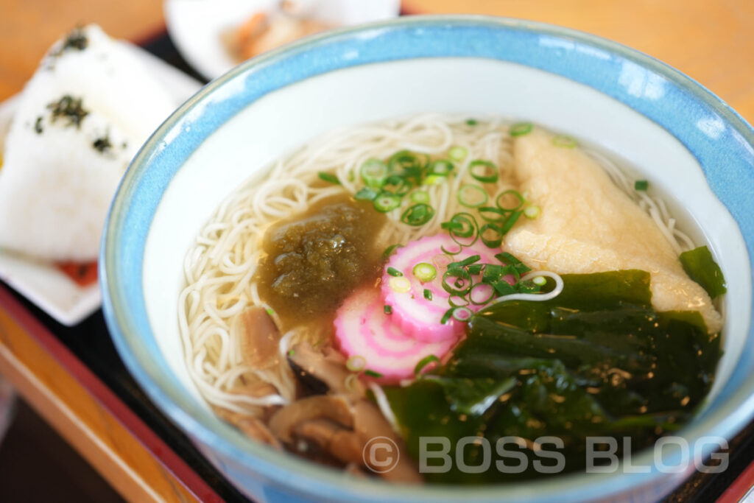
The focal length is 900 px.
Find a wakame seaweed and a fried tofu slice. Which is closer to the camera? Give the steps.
Wakame seaweed: pixel (560, 376), depth ≈ 22.8 cm
Fried tofu slice: pixel (594, 226), depth ≈ 27.9 cm
Depths: 22.8 < 27.9
Answer: wakame seaweed
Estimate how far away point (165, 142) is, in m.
0.244
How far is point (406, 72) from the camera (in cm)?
29.7
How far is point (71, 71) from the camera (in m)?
0.337
